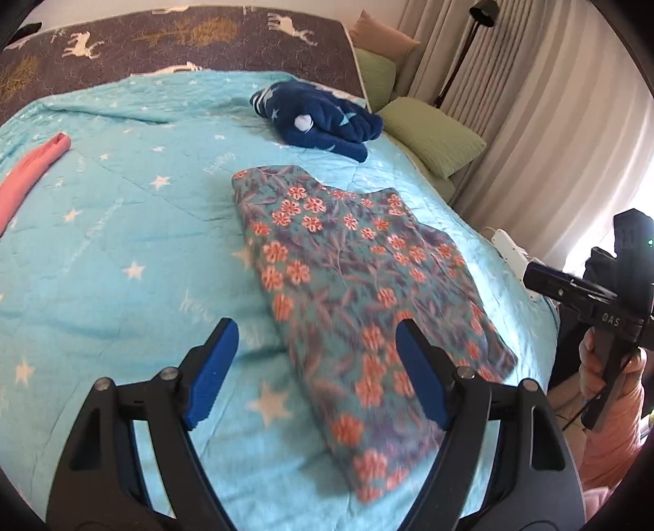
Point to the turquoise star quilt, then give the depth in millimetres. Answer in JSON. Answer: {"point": [122, 228], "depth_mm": 188}
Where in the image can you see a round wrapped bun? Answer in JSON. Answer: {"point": null}
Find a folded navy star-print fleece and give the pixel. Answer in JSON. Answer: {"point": [322, 119]}
